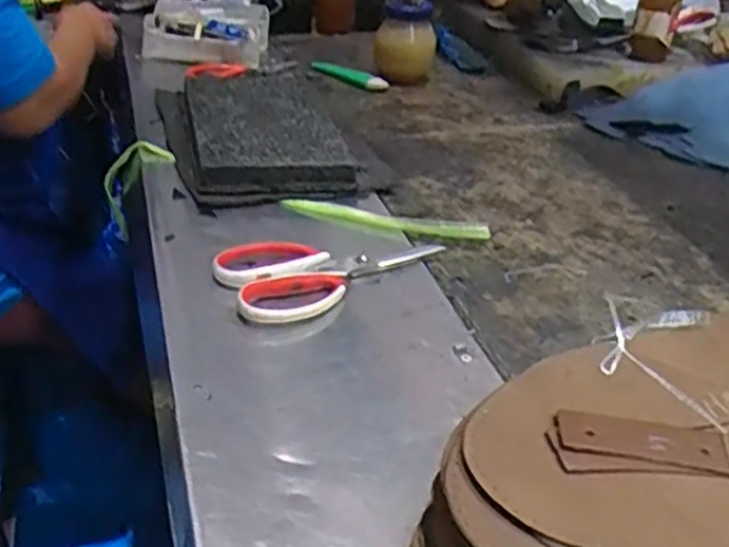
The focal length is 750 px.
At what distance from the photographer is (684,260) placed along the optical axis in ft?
2.483

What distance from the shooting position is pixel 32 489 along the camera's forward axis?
1.382m

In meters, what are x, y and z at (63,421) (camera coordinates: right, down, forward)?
(-0.581, 0.287, 1.427)

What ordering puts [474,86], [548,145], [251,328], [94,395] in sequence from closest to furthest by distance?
[251,328]
[548,145]
[474,86]
[94,395]

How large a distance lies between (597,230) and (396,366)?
1.074ft

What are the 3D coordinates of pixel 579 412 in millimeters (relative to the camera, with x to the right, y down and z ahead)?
(120, 78, 431)

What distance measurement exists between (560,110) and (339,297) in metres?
0.580

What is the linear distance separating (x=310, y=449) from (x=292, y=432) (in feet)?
0.058

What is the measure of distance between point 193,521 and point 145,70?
2.537ft

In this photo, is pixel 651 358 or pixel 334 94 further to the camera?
pixel 334 94

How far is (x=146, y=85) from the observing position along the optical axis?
1.026 meters

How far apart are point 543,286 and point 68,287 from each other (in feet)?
2.140

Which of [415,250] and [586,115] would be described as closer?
[415,250]

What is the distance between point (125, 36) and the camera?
1043 millimetres

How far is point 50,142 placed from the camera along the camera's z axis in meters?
1.087

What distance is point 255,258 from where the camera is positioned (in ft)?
2.106

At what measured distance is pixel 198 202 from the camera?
74.1 centimetres

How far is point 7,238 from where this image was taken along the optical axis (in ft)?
2.892

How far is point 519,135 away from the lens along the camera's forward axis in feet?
3.225

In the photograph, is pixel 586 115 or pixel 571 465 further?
pixel 586 115

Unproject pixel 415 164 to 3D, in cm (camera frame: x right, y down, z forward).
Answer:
(5.8, -12.7, 88.0)

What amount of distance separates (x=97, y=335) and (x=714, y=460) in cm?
83.4

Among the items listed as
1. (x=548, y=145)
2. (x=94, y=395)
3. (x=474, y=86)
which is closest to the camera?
(x=548, y=145)
